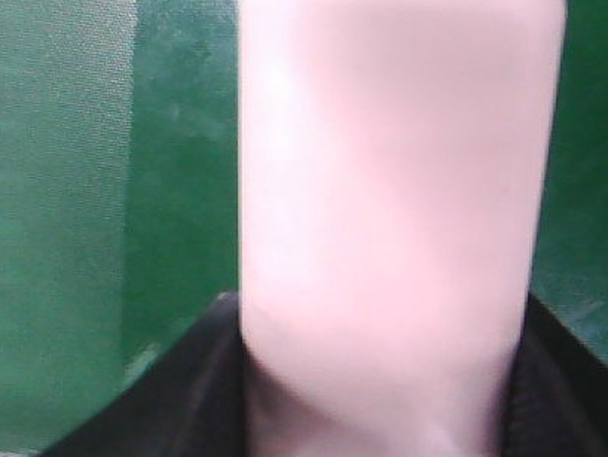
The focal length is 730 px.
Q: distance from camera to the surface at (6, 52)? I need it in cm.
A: Its depth is about 26.6 centimeters.
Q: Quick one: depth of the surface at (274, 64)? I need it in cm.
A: Looks like 9.5 centimeters.
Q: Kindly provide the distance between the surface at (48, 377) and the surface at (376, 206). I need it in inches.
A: ~9.4 inches
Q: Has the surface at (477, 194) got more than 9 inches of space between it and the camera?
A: No
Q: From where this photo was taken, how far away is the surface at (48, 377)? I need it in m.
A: I'd estimate 0.301 meters.
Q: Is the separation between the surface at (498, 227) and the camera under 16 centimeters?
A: Yes
